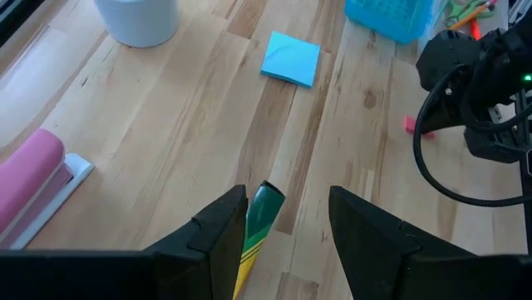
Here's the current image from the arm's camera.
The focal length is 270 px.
Is the 0.13 meters opening of the gripper too small for the light blue notepad?
A. No
B. Yes
A.
Imagine the robot picked up the box at 259,218 and placed it at the light blue notepad. Would it have moved the object closer to the camera or farther from the camera?
A. farther
B. closer
A.
To drag the light blue notepad across to the box at 259,218, does it go up or down in the image?
A. up
B. down
B.
